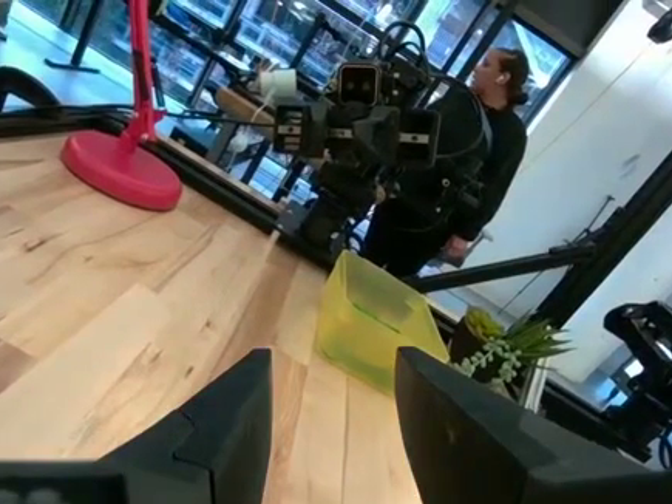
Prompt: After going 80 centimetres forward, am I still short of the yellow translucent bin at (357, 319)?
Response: no

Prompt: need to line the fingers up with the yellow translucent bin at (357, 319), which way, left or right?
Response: right

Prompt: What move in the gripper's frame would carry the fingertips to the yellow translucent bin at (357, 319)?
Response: 5.1 centimetres to the right, then 14.6 centimetres down, then 35.5 centimetres forward

